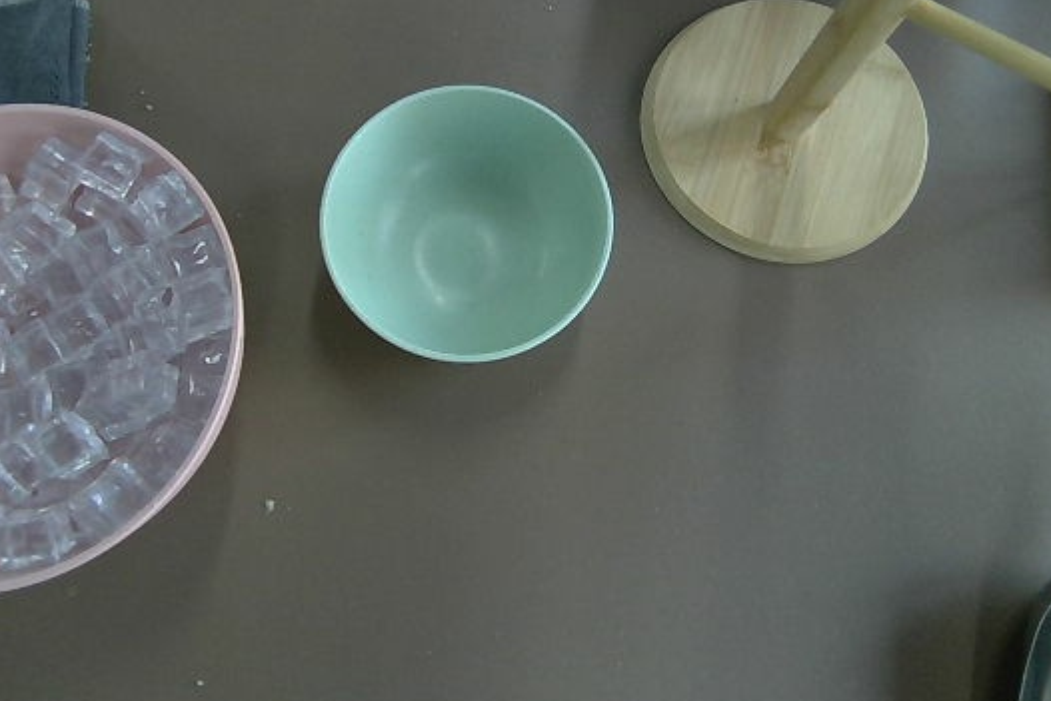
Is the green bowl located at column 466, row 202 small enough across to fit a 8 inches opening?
yes
